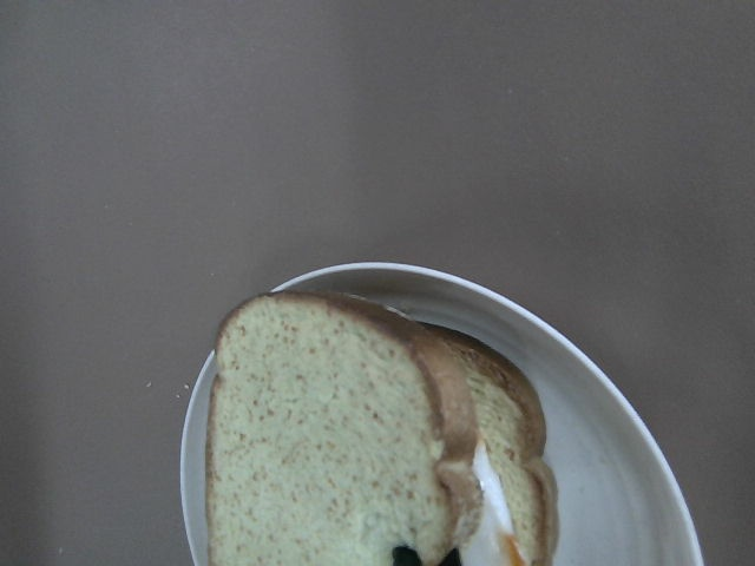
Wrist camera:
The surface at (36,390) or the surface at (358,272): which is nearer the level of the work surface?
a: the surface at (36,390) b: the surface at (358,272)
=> a
